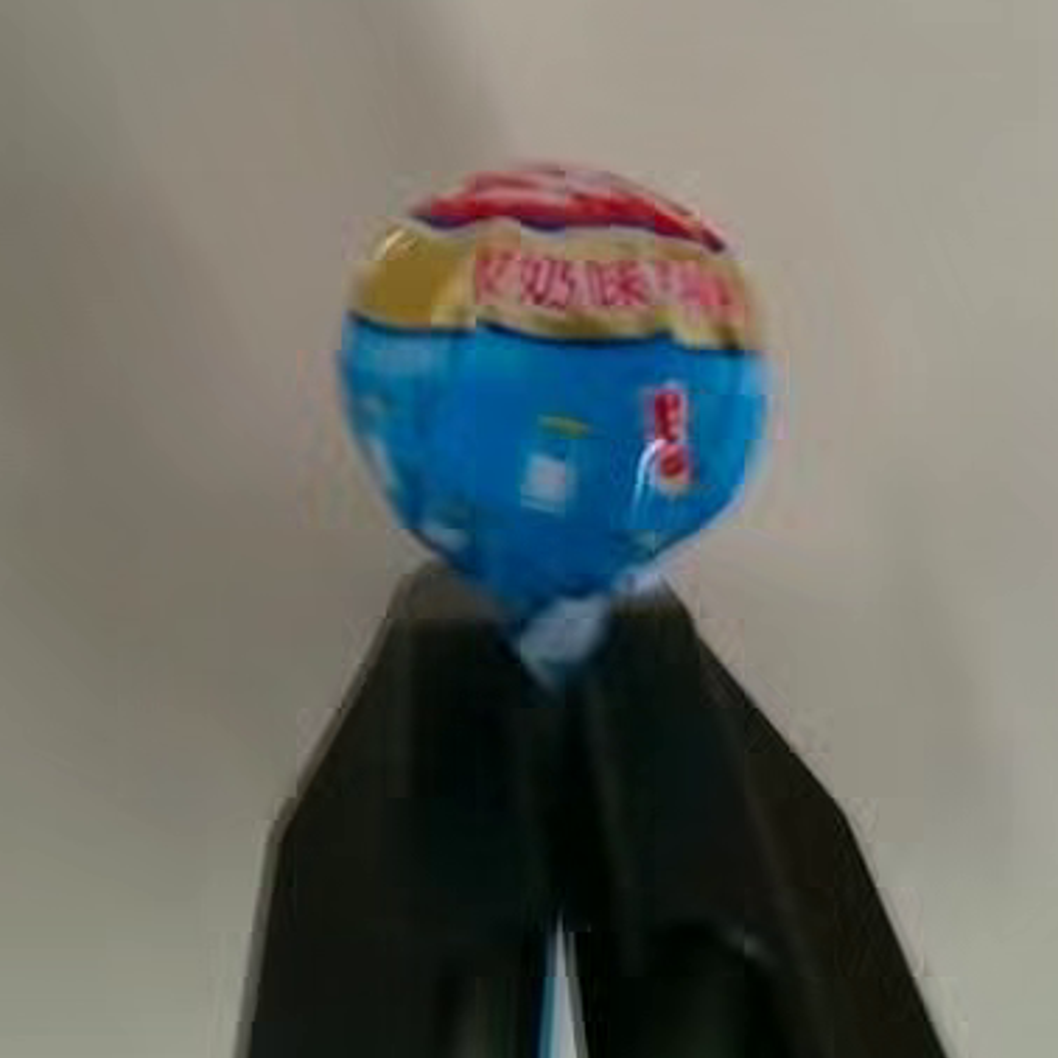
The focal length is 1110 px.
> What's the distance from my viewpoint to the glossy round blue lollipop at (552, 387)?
Approx. 6.9 cm.
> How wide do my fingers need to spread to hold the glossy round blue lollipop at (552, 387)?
Approx. 3.0 cm.
